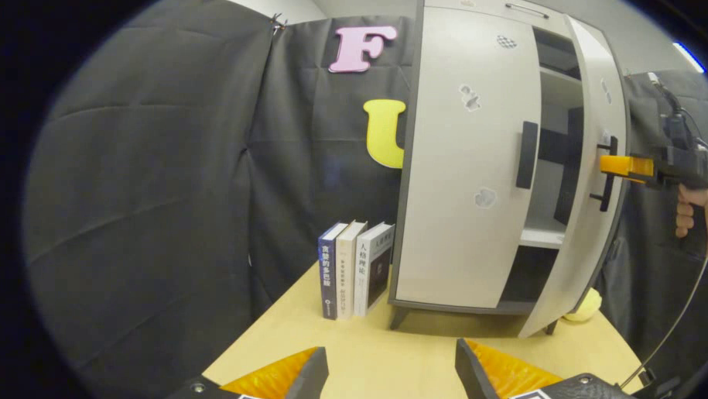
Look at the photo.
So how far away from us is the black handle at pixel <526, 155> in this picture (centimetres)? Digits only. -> 36.2
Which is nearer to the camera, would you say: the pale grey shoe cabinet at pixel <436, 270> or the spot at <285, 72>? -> pale grey shoe cabinet at pixel <436, 270>
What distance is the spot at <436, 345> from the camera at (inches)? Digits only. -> 19.0
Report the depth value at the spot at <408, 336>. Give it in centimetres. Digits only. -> 52.3
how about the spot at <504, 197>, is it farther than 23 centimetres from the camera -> yes
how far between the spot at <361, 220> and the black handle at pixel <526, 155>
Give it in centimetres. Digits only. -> 69.4
